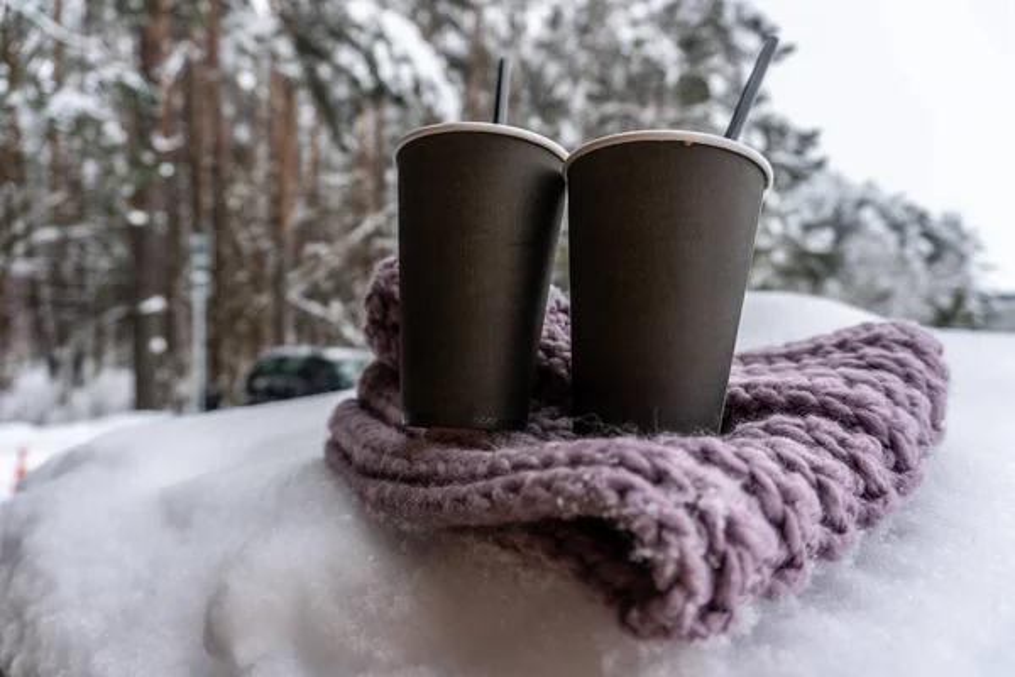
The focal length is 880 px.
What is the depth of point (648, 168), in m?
0.380
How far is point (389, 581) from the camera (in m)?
0.398
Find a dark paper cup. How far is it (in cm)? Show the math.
Position in the image: (474, 271)
Edge pixels: (464, 427), (484, 126)
Apparent span = √((484 − 464)² + (427 − 126)²) = 302 px
Real span ≈ 14.1 cm
Depth = focal length × real span ÷ apparent span = 880 × 14.1 ÷ 302 = 41.1 cm
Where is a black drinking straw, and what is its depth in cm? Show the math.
Position in the image: (751, 88)
Edge pixels: (729, 137), (773, 36)
Apparent span = √((773 − 729)² + (137 − 36)²) = 110 px
Real span ≈ 5.2 cm
Depth = focal length × real span ÷ apparent span = 880 × 5.2 ÷ 110 = 41.6 cm
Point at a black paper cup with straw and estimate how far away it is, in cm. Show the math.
Position in the image: (660, 273)
Edge pixels: (640, 429), (768, 56)
Apparent span = √((768 − 640)² + (429 − 56)²) = 394 px
Real span ≈ 17.3 cm
Depth = focal length × real span ÷ apparent span = 880 × 17.3 ÷ 394 = 38.6 cm
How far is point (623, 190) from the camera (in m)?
0.383
